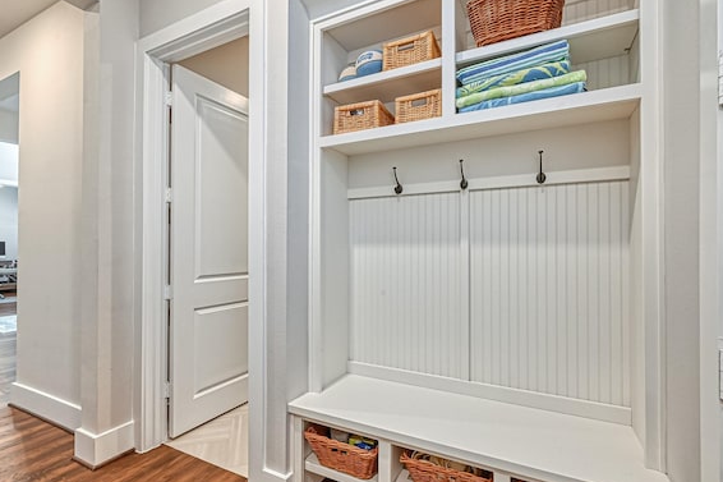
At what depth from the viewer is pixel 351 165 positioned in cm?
193

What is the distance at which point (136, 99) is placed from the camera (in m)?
2.04

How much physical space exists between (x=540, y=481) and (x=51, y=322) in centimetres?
282

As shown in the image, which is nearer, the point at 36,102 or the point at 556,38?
the point at 556,38

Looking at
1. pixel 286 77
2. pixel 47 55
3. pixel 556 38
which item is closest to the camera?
pixel 556 38

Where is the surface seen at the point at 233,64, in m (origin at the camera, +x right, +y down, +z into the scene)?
(-0.91, -1.25, 2.73)

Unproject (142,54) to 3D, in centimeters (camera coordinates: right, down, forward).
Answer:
(-115, -98, 203)

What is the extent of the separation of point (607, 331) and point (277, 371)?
4.26ft

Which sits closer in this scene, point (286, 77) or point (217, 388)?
point (286, 77)

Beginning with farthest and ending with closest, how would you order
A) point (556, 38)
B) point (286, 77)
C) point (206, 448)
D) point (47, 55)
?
1. point (47, 55)
2. point (206, 448)
3. point (286, 77)
4. point (556, 38)

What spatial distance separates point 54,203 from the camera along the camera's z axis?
245 centimetres

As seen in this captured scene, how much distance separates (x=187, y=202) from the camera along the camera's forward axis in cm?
222

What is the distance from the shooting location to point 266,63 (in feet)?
5.39

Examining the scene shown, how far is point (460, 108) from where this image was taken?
1436mm

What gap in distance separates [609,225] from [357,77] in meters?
1.19

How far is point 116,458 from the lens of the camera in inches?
77.2

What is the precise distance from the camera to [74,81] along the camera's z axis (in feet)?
7.66

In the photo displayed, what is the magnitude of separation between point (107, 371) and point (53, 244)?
1.04 meters

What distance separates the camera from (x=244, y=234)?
103 inches

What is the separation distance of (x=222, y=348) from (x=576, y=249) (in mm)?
2117

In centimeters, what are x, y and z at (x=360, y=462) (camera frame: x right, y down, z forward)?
(0, 86, 148)

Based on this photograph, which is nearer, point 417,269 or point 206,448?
point 417,269

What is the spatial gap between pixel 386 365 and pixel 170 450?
1.27 meters
